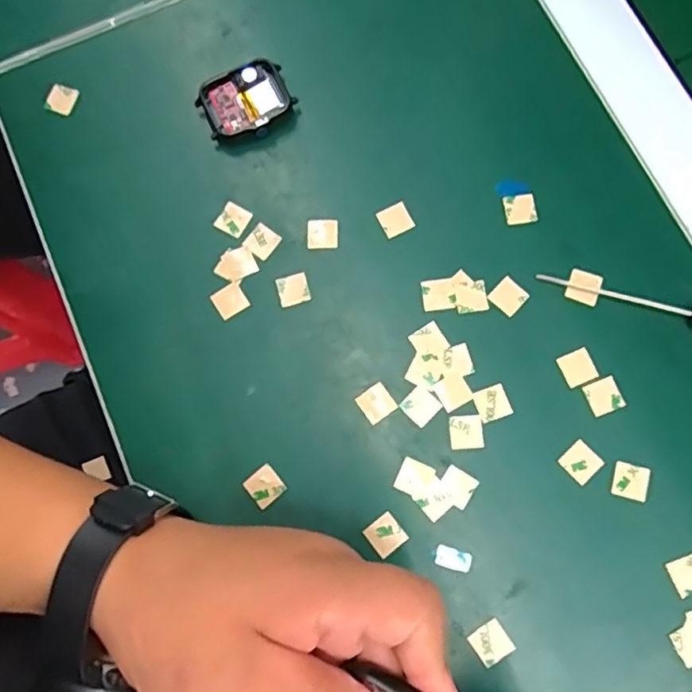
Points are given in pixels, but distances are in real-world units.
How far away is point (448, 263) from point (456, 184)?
0.146 feet

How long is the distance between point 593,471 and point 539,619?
70 mm

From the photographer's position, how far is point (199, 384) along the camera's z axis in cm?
30.3

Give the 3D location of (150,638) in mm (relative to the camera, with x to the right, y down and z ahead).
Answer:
(-66, 98, 210)

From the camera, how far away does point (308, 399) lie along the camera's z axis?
30.0 cm

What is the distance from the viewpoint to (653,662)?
0.269 meters

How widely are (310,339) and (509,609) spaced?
6.04 inches

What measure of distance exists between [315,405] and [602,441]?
13.6 cm

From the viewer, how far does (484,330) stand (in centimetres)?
30.5

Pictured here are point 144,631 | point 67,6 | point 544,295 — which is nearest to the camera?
point 144,631

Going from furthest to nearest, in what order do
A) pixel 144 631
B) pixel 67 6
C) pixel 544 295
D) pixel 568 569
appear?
pixel 67 6
pixel 544 295
pixel 568 569
pixel 144 631

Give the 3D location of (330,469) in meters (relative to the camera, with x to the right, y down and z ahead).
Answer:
(-0.007, 0.058, 0.293)

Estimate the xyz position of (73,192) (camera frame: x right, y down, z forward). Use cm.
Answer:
(-14.1, -8.0, 32.2)

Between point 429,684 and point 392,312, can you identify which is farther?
point 392,312

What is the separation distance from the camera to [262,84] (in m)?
0.332

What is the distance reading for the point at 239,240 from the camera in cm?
32.0

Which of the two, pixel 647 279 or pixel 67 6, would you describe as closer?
pixel 647 279

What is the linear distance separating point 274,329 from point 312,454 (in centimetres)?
6.4

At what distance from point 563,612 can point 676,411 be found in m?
0.105

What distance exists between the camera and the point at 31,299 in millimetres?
853

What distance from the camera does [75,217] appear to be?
32.1 centimetres

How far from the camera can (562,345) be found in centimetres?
30.1

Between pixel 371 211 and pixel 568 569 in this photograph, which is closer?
pixel 568 569
